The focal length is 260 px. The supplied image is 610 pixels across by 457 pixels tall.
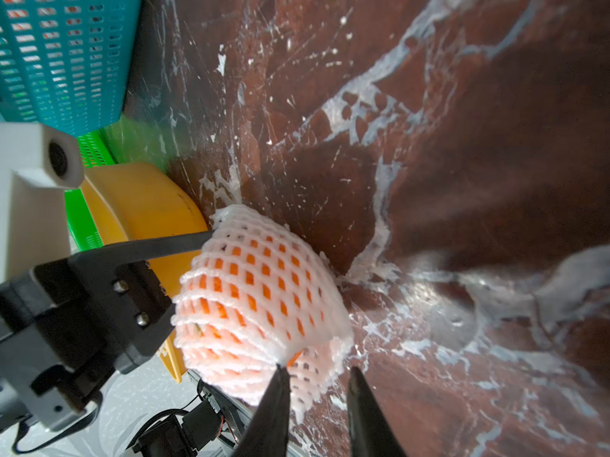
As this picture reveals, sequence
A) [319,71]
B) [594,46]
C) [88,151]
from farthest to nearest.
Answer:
[88,151], [319,71], [594,46]

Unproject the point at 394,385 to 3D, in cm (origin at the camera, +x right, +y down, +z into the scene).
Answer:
(4.8, 7.9, 13.5)

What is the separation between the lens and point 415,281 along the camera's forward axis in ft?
0.34

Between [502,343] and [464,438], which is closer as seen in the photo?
[502,343]

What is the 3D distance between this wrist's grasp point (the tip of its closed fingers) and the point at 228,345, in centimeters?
4.1

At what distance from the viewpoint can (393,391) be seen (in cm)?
13.6

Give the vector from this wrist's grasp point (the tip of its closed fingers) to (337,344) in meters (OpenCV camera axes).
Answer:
(0.010, -0.001, 0.022)

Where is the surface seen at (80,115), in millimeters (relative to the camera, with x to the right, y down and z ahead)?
(-241, -113, 287)

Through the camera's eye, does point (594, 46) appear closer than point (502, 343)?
Yes

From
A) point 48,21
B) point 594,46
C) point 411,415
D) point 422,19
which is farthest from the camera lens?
point 48,21

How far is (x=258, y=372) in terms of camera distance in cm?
11.0

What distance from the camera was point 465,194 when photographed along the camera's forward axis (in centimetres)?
8.1

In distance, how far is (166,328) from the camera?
15.9 centimetres

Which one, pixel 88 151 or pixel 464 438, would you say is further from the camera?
pixel 88 151

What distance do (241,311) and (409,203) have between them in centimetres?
7.9

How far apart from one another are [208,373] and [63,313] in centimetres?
8.0

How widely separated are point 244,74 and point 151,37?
126 millimetres

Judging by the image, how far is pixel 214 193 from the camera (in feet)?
0.72

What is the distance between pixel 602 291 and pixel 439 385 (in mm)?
73

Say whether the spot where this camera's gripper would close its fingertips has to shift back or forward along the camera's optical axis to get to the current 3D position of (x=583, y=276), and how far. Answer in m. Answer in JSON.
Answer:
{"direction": "back", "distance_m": 0.029}

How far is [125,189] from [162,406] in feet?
2.46

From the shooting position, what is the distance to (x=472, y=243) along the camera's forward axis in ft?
0.28

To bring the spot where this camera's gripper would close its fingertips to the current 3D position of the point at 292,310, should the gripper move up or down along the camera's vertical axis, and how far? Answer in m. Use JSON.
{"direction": "up", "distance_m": 0.018}

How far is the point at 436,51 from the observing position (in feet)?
0.24

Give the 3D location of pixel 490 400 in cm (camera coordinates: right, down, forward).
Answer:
(7.3, 6.3, 9.7)

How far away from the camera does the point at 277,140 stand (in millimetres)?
140

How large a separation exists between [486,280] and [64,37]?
0.939 ft
